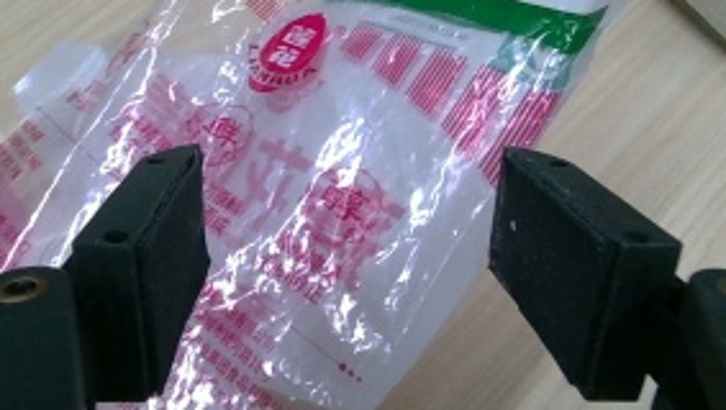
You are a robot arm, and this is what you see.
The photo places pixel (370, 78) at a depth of fourteen centimetres.
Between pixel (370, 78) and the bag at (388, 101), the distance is one centimetre.
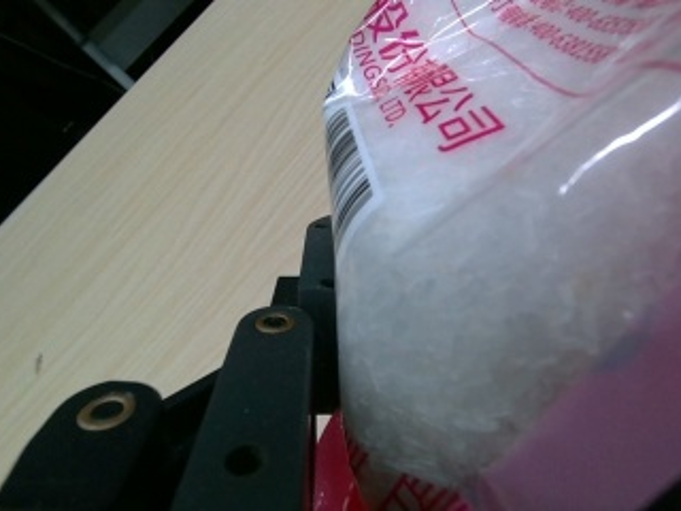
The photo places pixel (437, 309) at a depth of six centimetres.
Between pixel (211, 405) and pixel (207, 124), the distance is thirty-three centimetres.
